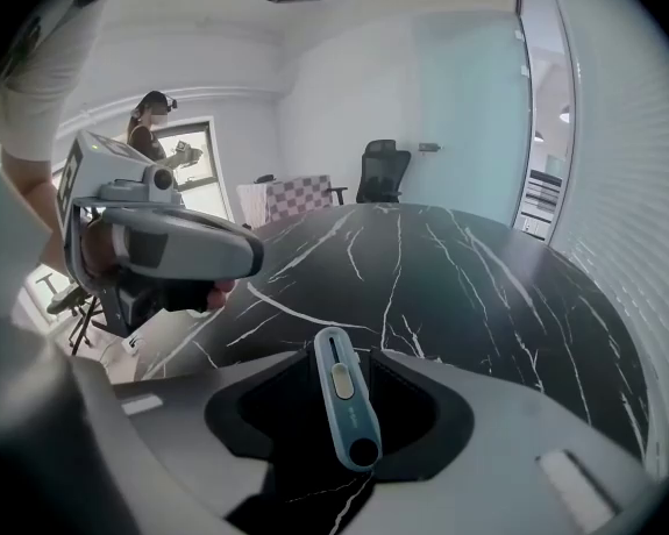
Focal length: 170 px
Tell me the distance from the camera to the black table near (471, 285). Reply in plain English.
It's roughly 0.2 meters from the lens.
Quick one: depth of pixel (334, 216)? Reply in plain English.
Close to 0.5 meters.
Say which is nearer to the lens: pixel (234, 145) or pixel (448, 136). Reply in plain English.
Should be pixel (448, 136).
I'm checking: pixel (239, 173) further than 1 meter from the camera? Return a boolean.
true
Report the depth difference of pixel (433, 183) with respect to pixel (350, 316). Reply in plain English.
Looks like 1.3 meters.
